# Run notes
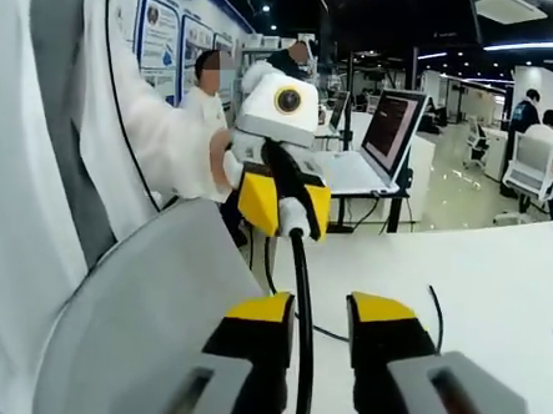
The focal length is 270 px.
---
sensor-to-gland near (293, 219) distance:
6.5 inches
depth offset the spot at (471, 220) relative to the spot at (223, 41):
-28.4 inches
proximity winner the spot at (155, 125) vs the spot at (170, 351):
The spot at (170, 351)
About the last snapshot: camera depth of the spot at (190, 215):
14.2 inches
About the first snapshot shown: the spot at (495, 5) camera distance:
59.3 inches
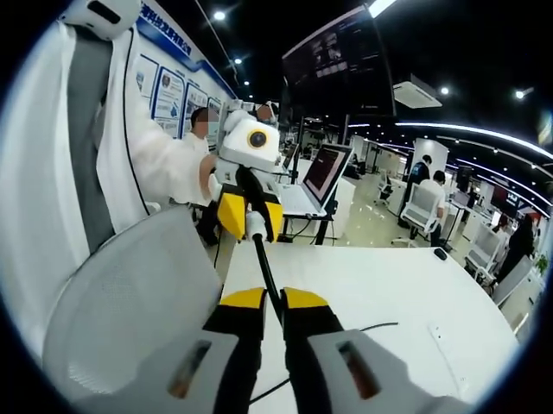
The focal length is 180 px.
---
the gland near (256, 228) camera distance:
6.5 inches
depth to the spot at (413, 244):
82.9 inches
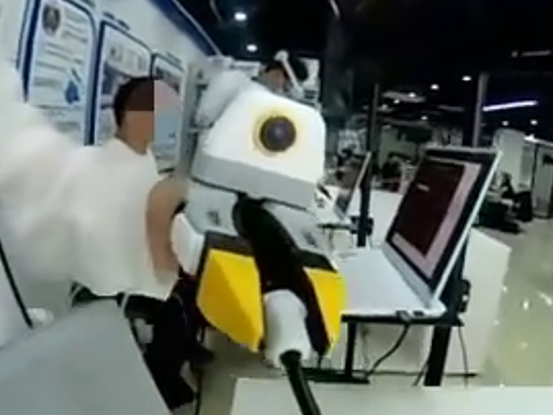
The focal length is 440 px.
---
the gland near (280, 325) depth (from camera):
6.8 inches
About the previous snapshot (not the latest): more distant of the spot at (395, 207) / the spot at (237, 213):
The spot at (395, 207)
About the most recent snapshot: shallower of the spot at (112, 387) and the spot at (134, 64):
The spot at (112, 387)
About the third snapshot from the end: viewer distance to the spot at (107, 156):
10.4 inches
